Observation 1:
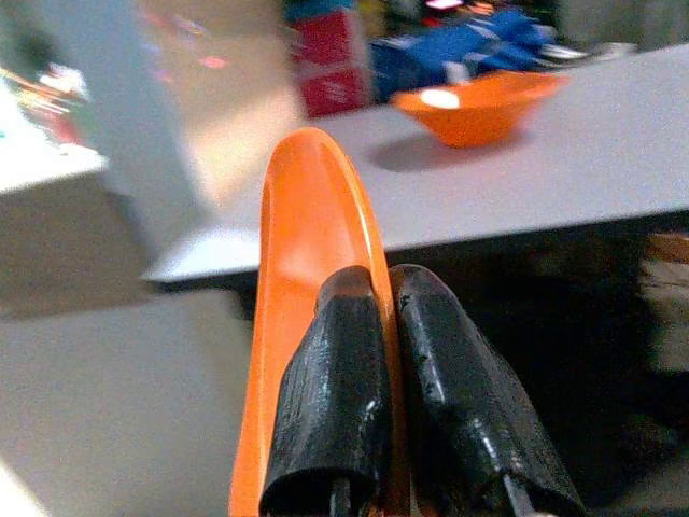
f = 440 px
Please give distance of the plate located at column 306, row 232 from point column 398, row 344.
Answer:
119mm
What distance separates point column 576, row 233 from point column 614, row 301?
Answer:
714mm
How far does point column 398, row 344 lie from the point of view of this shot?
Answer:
74mm
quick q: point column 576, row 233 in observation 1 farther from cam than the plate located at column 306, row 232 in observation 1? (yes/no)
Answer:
yes
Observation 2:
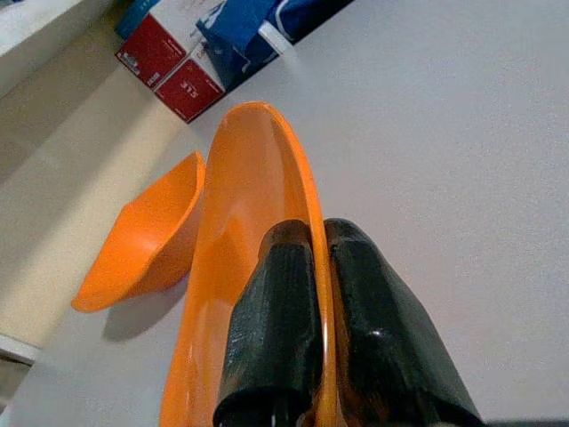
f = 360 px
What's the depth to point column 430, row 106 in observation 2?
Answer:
250mm
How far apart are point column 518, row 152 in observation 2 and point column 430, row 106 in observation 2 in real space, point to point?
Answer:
87mm
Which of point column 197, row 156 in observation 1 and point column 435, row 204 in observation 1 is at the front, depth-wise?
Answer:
point column 435, row 204 in observation 1
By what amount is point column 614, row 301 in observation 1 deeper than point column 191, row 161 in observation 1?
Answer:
418mm
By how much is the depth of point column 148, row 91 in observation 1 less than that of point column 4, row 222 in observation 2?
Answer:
138mm
